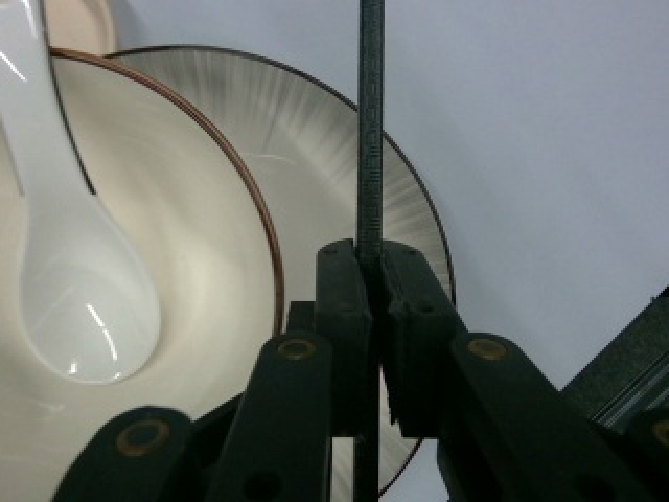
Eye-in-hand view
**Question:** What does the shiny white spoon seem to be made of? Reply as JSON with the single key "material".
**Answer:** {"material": "ceramic"}

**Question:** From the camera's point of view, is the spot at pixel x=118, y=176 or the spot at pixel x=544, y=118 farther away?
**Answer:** The spot at pixel x=544, y=118.

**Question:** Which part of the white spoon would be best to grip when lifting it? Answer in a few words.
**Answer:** Its long handle

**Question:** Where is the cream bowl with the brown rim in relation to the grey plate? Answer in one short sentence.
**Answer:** The cream bowl is on top of the grey plate, covering part of it.

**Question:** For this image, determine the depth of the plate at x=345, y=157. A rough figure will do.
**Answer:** 16 cm.

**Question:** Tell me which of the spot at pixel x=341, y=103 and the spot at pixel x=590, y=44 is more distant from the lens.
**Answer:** The spot at pixel x=590, y=44.

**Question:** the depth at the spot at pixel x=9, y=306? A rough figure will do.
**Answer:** 14 cm.

